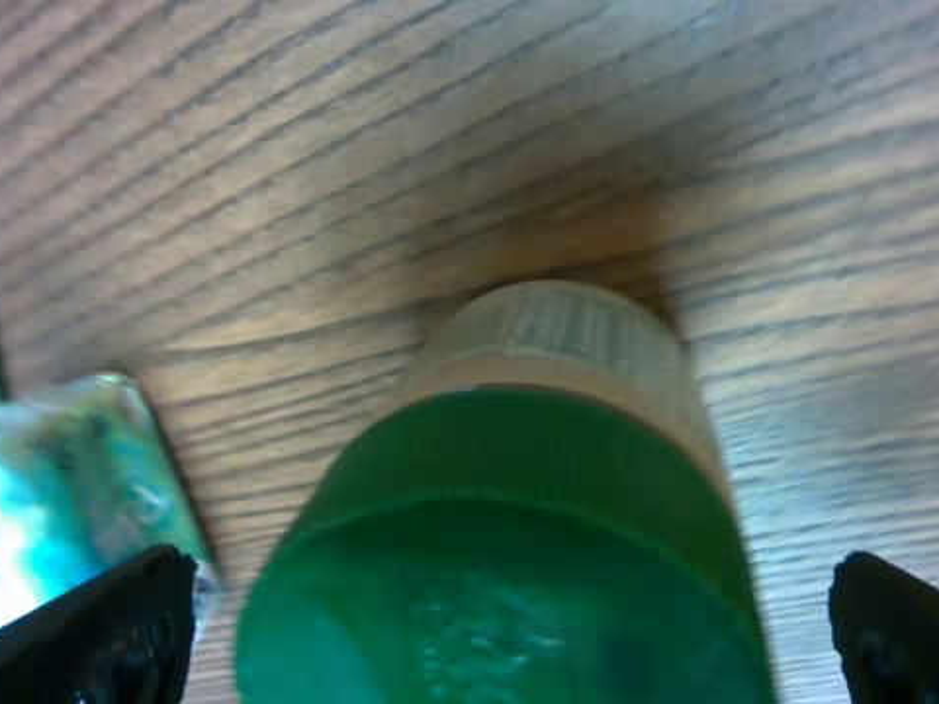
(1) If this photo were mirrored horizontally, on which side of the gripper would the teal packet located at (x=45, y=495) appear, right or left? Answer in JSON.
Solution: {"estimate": "right"}
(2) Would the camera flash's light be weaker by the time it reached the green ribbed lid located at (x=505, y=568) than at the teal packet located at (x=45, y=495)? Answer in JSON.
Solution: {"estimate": "no"}
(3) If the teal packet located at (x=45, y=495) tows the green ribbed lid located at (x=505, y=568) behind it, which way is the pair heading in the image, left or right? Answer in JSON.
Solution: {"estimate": "left"}
